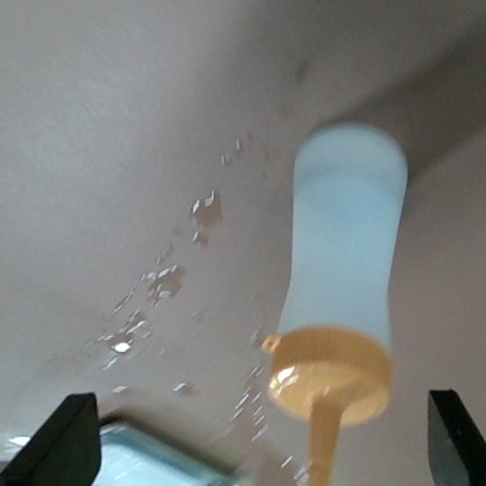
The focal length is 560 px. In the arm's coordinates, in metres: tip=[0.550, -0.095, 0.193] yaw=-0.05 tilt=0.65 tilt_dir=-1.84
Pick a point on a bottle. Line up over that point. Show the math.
Bottle: pixel (343, 266)
Where the gripper would land: (333, 61)
Error right in the picture ≈ 0.017 m
Error up in the picture ≈ -0.047 m
Picture right, in the arm's axes = (cos(yaw), sin(yaw)) = (cos(-0.05), sin(-0.05)) = (0.999, -0.050)
Picture up, in the arm's axes = (-sin(yaw), cos(yaw)) = (0.050, 0.999)
Move = error right · picture right + error up · picture up = 0.017 · (0.999, -0.050) + (-0.047) · (0.050, 0.999) = (0.015, -0.048) m
Goal = tip + move = (0.550, -0.095) + (0.015, -0.048) = (0.565, -0.143) m
Distance to move = √(0.015² + (-0.048)²) = 0.050 m
Lined up to begin with (within 0.02 m)? 0.050 ≥ 0.02, so no
